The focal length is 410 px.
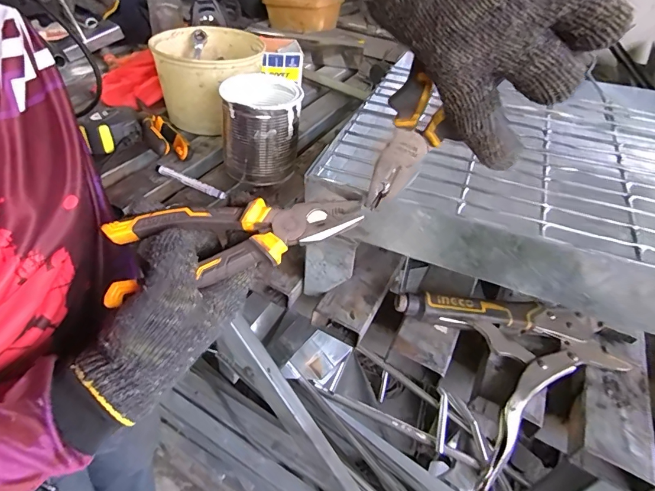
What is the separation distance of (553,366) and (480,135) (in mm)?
231

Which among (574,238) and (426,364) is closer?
(574,238)

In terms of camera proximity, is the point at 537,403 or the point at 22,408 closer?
the point at 22,408

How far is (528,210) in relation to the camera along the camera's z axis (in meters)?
0.298

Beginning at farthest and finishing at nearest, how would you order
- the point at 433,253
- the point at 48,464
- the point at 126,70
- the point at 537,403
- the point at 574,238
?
the point at 126,70
the point at 537,403
the point at 433,253
the point at 574,238
the point at 48,464

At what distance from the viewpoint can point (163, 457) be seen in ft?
3.466

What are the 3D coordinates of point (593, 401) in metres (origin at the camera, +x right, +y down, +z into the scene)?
(0.212, 0.124, 0.352)

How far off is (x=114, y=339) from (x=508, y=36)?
0.280m

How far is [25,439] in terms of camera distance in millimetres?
232

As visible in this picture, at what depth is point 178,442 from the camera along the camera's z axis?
3.558 ft

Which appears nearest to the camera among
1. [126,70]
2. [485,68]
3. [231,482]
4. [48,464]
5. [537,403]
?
[485,68]

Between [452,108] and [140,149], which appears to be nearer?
[452,108]

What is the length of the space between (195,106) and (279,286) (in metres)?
0.323

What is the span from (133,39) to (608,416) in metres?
1.014

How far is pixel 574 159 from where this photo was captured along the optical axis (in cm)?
34.6

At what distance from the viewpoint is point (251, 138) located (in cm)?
47.8

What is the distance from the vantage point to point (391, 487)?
866 mm

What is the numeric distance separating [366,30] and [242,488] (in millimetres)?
1200

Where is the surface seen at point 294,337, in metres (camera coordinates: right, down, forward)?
(-0.075, 0.193, 0.873)

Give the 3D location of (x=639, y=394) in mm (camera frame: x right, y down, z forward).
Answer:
(253, 120, 360)

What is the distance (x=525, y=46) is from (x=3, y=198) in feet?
0.979

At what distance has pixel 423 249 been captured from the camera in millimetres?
317

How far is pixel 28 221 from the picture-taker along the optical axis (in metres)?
0.244
